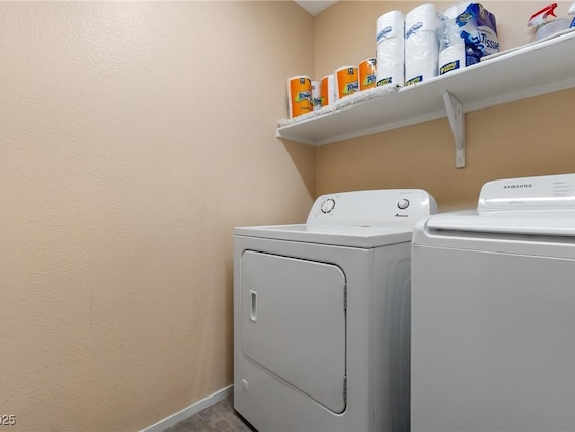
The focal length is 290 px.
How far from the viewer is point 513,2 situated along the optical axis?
1.26 meters

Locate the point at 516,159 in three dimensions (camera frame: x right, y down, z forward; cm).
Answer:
(99, -24, 125)

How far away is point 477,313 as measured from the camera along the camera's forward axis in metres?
0.66

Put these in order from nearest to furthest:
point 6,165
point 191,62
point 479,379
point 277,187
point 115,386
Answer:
1. point 479,379
2. point 6,165
3. point 115,386
4. point 191,62
5. point 277,187

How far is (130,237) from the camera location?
46.9 inches

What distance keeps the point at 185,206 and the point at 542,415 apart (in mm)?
1342

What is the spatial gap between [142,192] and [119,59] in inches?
21.5

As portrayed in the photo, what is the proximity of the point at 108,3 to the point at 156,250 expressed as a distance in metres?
1.02

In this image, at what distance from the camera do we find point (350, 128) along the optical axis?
5.78 feet

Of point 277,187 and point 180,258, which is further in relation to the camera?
point 277,187

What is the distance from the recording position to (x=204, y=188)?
1.43m

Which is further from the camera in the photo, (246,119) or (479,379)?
(246,119)

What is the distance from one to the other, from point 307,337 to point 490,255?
65cm

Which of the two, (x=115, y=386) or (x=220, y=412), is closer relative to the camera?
(x=115, y=386)

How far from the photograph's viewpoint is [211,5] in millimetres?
1460

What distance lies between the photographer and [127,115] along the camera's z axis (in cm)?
119

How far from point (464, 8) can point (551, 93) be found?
49 cm

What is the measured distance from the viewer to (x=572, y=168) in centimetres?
112

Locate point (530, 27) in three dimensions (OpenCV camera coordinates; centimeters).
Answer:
(91, -70, 109)

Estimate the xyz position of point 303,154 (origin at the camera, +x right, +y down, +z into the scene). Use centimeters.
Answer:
(11, -42, 198)

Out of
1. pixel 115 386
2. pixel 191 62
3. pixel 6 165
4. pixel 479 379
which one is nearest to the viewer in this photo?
pixel 479 379

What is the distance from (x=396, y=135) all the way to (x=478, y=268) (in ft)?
3.72

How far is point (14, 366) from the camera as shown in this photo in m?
0.94
